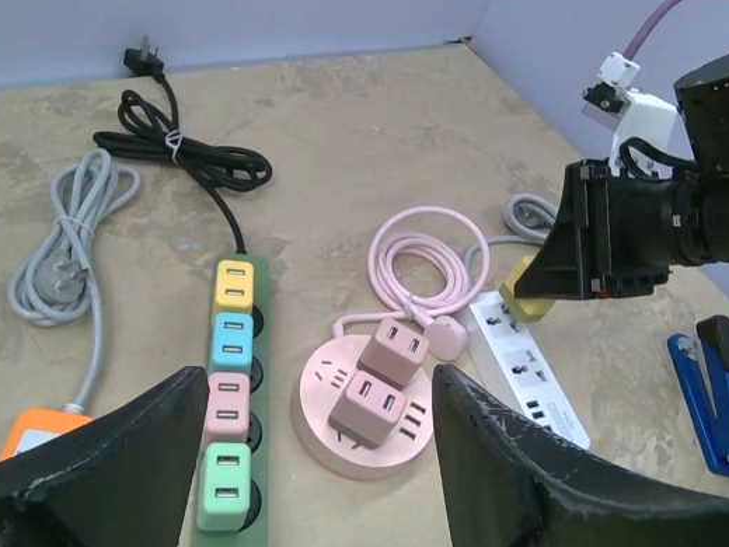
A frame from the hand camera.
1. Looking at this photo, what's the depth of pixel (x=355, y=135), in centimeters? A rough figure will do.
65 cm
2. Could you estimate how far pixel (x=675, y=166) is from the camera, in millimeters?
361 mm
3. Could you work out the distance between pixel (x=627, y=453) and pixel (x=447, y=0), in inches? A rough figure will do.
27 in
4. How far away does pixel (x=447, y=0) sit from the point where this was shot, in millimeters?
830 mm
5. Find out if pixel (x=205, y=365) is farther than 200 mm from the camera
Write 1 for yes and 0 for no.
1
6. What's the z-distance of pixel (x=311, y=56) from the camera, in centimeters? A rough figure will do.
75 cm
